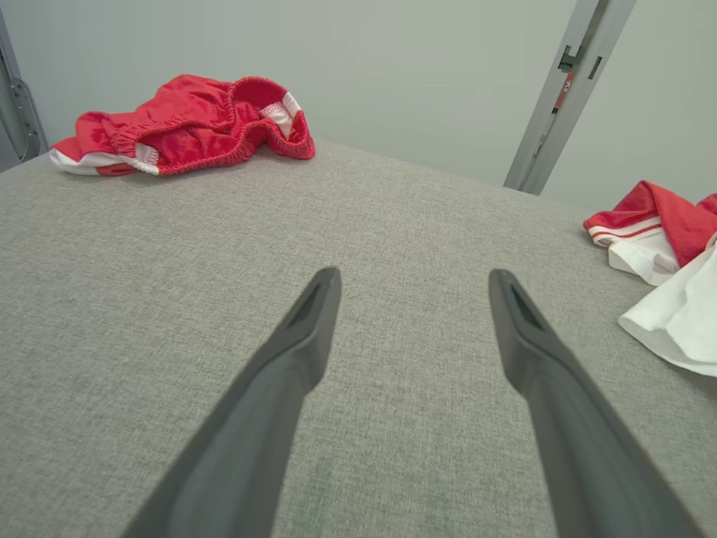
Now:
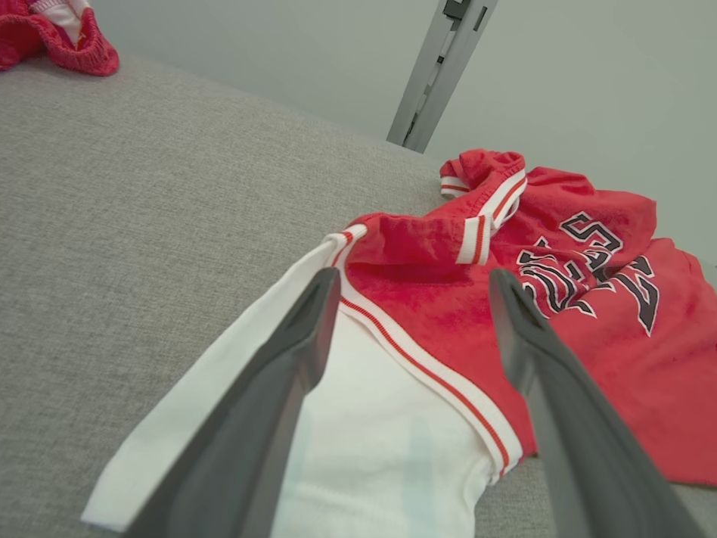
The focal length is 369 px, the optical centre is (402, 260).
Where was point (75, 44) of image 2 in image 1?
[287, 136]
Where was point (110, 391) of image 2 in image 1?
[375, 395]
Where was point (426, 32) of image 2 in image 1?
[542, 88]
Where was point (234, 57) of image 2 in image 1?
[372, 128]
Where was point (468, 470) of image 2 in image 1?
hidden
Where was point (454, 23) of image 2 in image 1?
[569, 75]
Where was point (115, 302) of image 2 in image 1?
[364, 330]
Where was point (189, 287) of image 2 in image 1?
[408, 321]
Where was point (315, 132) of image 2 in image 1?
[462, 189]
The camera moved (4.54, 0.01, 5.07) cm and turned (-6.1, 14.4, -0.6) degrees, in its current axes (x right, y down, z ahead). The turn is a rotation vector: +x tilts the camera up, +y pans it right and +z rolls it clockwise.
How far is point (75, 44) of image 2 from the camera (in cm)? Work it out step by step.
Match in image 1: (287, 136)
Lens distortion: too large to triangulate
Depth: about 25.4 cm
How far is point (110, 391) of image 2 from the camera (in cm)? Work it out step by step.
Match in image 1: (375, 395)
Lens distortion: too large to triangulate
Depth: about 12.8 cm
